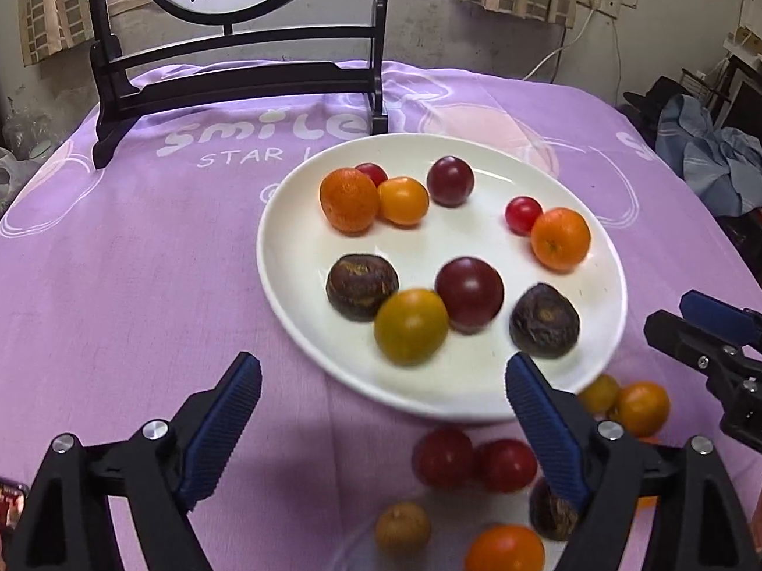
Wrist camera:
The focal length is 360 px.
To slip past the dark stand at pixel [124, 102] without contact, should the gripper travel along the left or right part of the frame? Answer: right
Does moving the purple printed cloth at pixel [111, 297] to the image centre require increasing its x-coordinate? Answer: yes
